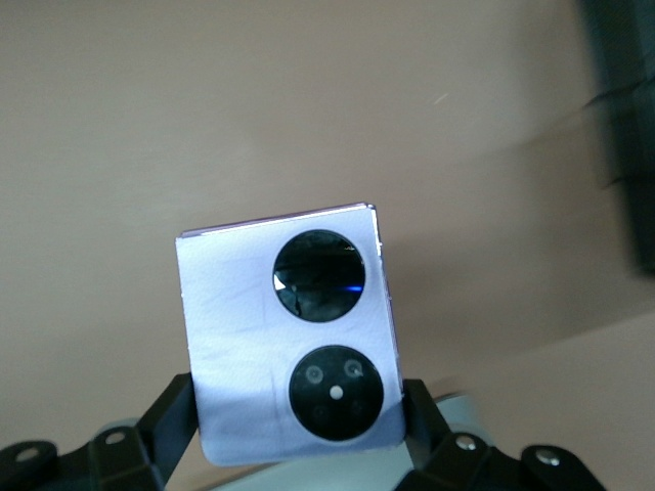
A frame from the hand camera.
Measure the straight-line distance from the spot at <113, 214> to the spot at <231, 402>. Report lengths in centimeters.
I get 30.5 cm.
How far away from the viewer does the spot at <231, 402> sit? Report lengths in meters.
I'd estimate 0.143 m.
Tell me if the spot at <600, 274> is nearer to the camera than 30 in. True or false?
True.
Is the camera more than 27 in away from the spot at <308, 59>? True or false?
False.
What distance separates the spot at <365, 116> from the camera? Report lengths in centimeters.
Around 39.4 cm.
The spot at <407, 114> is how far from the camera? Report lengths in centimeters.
Depth: 39.8 cm.
